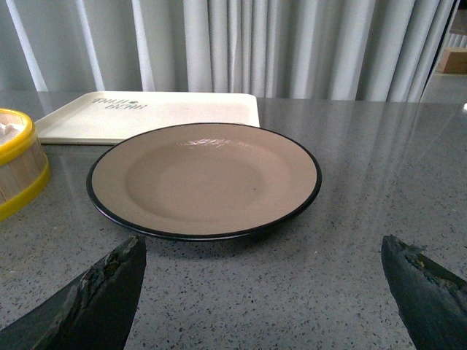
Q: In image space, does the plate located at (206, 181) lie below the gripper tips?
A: No.
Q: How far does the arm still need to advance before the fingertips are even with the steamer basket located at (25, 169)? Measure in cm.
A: Estimated 19.4 cm.
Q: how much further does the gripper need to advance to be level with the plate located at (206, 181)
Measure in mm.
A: Something like 201 mm.
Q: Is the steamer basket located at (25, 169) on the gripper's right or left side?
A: Going by the photo, left.
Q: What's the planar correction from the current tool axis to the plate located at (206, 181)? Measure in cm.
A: In the gripper's own frame, pointing the fingers straight at the plate located at (206, 181) calls for a shift of 3.8 cm to the left and 9.5 cm down.
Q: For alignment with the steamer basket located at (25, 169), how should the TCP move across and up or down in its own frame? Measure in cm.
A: You'd move 23.1 cm to the left and 7.6 cm down.
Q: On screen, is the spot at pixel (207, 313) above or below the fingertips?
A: In the shot, the spot at pixel (207, 313) is below the fingertips.
